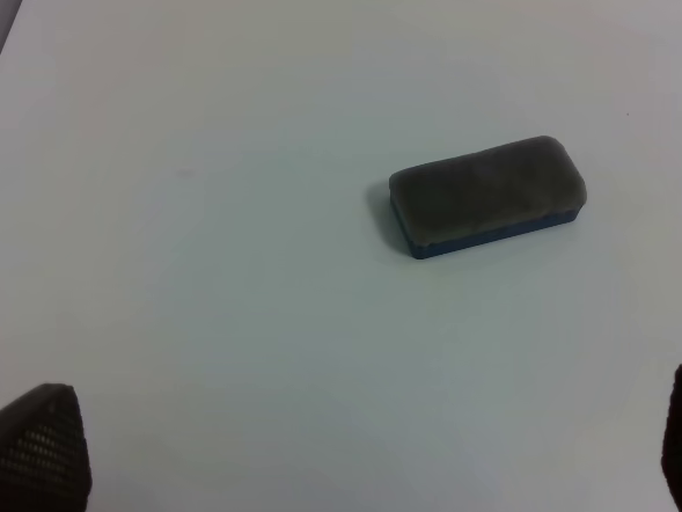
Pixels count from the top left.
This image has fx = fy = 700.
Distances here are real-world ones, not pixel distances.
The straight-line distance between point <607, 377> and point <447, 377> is 8.5 centimeters.
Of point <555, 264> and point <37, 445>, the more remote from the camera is point <555, 264>.
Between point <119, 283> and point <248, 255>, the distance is 7.4 centimeters.
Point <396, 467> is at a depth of 35.2 centimeters.
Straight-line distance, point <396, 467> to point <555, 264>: 15.4 centimeters.
